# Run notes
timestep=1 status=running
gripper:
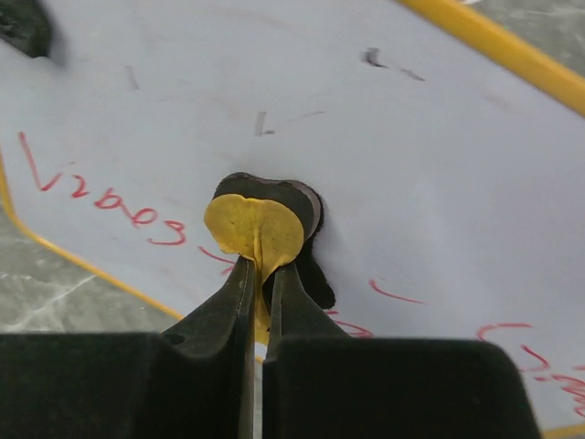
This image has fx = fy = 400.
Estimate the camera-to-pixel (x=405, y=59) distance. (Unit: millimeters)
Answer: approx. 102 mm
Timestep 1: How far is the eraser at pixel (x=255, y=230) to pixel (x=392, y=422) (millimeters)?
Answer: approx. 99 mm
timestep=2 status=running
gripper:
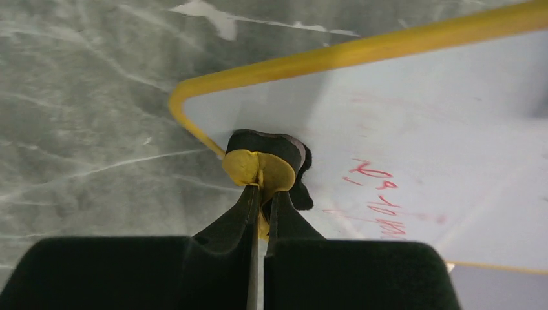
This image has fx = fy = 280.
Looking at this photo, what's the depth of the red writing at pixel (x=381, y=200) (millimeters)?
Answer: approx. 168 mm
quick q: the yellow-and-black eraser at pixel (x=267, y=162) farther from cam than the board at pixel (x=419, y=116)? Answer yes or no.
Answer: yes
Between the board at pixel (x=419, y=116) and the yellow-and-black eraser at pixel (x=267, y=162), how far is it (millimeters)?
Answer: approx. 63 mm
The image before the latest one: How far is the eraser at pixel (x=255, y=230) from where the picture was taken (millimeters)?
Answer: approx. 126 mm
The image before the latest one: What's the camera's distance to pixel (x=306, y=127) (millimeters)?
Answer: approx. 122 mm
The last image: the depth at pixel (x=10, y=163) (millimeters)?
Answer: approx. 132 mm
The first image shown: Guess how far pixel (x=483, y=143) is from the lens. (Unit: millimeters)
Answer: approx. 113 mm
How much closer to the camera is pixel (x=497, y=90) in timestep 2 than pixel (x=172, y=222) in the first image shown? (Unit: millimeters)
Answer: 87 mm
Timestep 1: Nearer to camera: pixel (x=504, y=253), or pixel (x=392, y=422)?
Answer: pixel (x=392, y=422)
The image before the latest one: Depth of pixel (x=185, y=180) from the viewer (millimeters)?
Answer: approx. 151 mm
